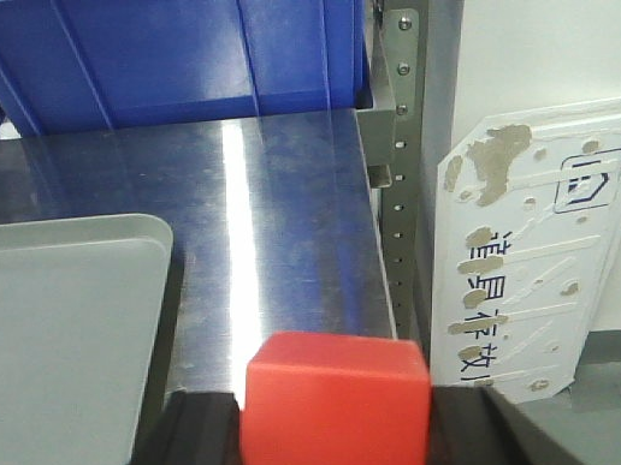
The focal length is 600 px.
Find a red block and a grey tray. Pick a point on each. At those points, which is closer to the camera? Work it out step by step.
Red block: pixel (335, 421), depth ≈ 9.6 cm
Grey tray: pixel (54, 300), depth ≈ 37.2 cm
Compare the depths: 9.6 < 37.2
Closer to the camera: red block
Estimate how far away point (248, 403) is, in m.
0.10
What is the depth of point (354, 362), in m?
0.10
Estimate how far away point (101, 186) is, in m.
0.47
